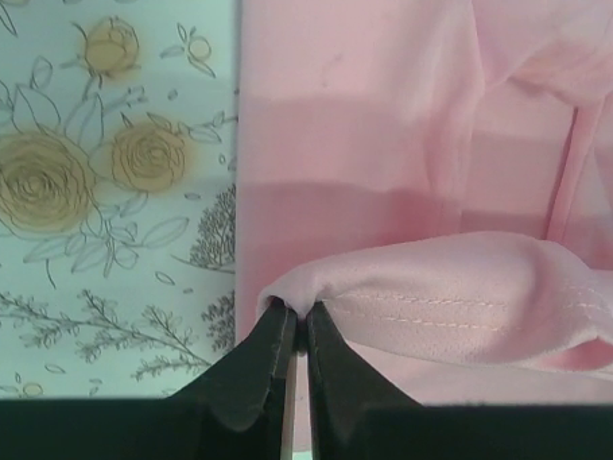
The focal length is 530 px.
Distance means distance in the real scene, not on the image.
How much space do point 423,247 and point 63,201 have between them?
131 mm

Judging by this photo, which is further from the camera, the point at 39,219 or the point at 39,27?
the point at 39,219

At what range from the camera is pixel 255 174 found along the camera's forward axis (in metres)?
0.208

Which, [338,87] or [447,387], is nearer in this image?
[338,87]

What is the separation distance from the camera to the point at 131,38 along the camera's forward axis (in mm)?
180

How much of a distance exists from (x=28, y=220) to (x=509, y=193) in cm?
20.0

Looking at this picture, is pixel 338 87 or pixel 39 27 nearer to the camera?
pixel 39 27

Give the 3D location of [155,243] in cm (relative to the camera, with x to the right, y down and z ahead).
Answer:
(-6.0, 0.5, 21.0)

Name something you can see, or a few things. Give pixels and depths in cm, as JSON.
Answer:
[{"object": "stitched hem", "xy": [464, 316], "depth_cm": 17.9}]

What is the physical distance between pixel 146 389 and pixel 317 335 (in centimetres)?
15.3

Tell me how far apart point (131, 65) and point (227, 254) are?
0.265 ft

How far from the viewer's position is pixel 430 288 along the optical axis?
17.0 centimetres

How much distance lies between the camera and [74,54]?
17.8 centimetres

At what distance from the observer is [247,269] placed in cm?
22.3

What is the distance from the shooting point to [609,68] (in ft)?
0.712

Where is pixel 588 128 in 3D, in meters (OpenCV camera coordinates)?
(0.124, -0.044, 0.233)

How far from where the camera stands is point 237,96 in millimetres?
196

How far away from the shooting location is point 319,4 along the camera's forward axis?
0.619 ft
